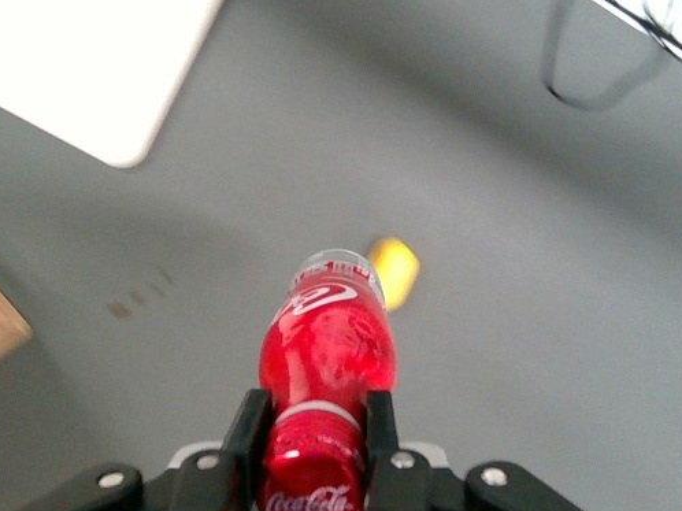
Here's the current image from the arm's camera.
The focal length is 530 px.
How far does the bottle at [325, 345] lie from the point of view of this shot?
~16.1 cm

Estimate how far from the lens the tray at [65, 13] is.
~57.9 cm

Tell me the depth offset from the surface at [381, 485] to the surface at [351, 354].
~5.7 cm

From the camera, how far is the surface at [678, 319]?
~68.6 cm

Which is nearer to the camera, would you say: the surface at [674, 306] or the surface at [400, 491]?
the surface at [400, 491]

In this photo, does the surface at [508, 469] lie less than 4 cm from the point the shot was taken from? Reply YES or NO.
NO

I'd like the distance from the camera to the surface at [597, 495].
~72.9 cm

